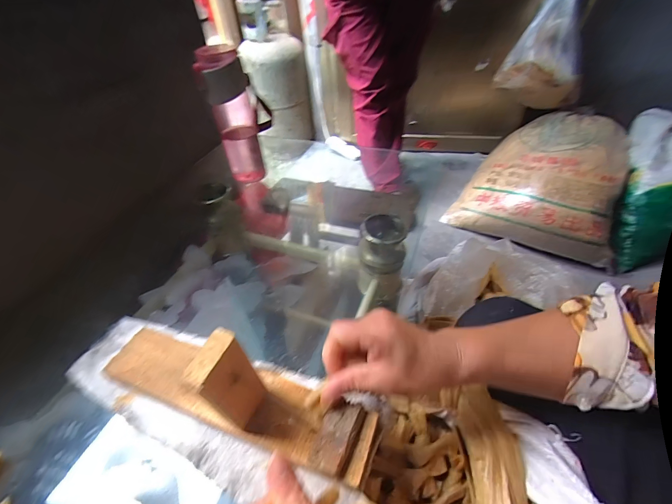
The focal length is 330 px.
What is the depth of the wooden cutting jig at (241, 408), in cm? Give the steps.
Endpoints: (129, 339), (373, 453)
True span: about 23.5 cm
Span in pixels = sqrt((373 - 129)^2 + (453 - 339)^2) = 269 px
Distance = focal length * true span / span in pixels = 330 * 23.5 / 269 = 28.8 cm
